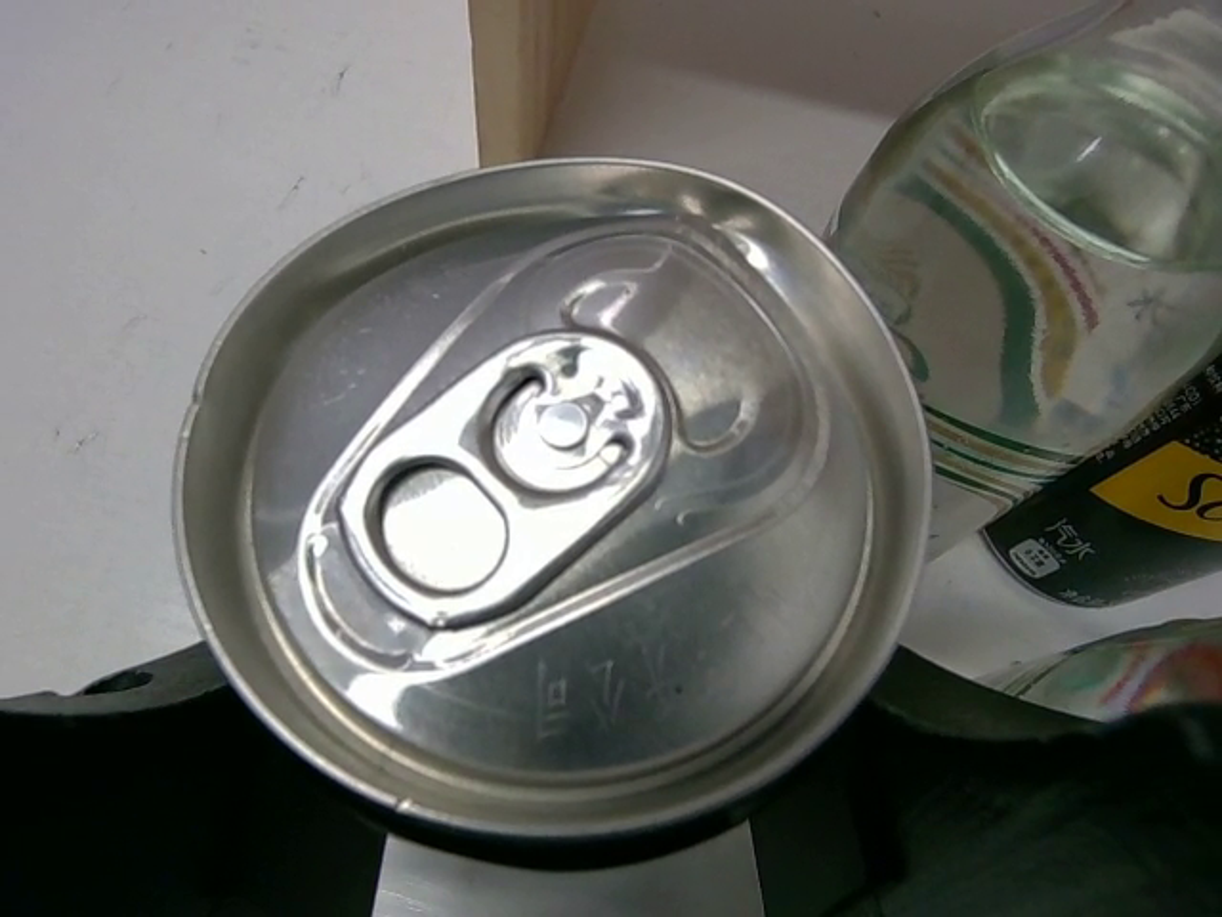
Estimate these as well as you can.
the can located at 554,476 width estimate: 84 mm.
